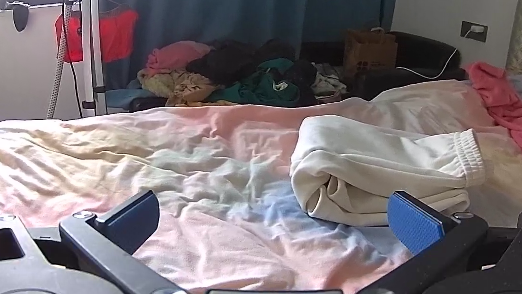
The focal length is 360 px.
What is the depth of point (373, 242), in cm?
48.4
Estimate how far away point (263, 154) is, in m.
0.71
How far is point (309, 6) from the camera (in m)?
1.98
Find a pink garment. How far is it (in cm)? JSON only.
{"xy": [171, 57], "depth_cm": 158.4}
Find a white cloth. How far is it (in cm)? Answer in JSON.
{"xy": [348, 164], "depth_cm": 58.5}
